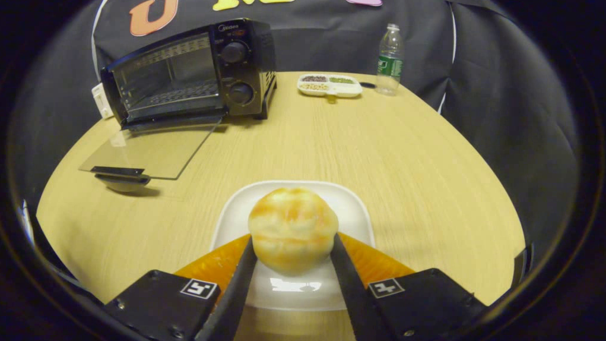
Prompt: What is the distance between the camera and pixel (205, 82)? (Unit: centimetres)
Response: 39.5 cm

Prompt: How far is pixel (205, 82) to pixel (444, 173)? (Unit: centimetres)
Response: 55.7 cm

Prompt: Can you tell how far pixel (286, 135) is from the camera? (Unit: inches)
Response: 11.1 in

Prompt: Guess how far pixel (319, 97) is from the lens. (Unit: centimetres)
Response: 38.6 cm

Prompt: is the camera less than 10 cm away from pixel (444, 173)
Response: no

